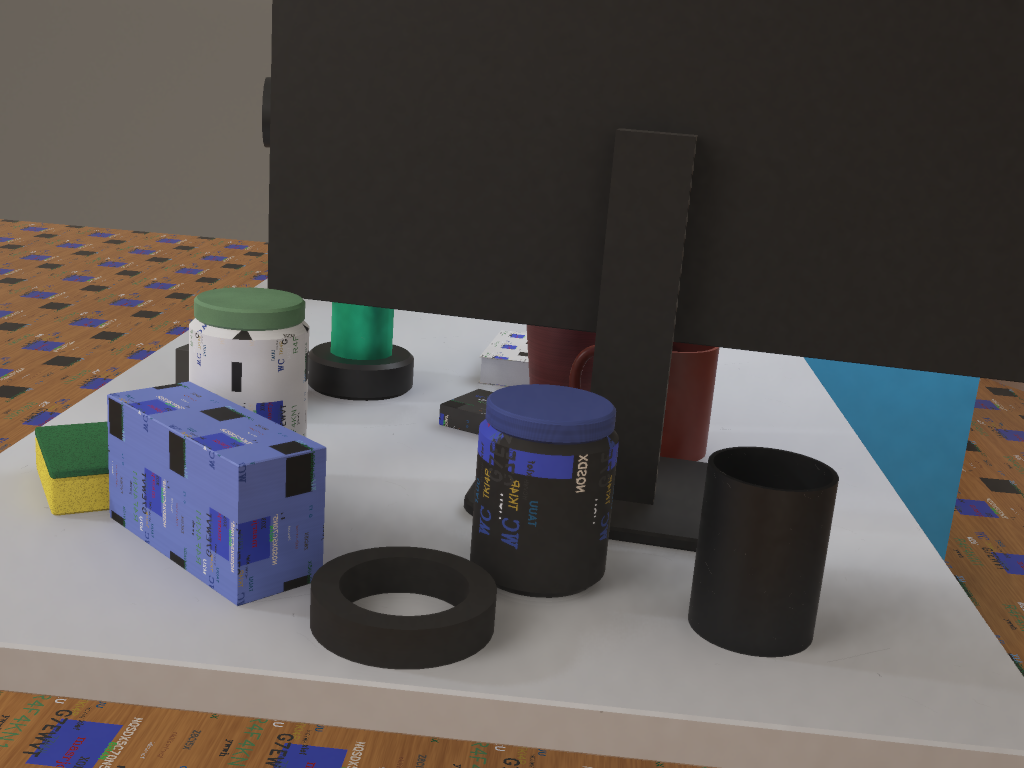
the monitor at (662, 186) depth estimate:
797 millimetres.
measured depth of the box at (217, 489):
674 millimetres.
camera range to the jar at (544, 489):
693 millimetres.
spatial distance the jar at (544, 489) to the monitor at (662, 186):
241 millimetres.
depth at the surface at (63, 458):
795 millimetres.
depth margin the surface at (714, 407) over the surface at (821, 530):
498 millimetres.
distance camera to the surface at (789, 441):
1065 millimetres.
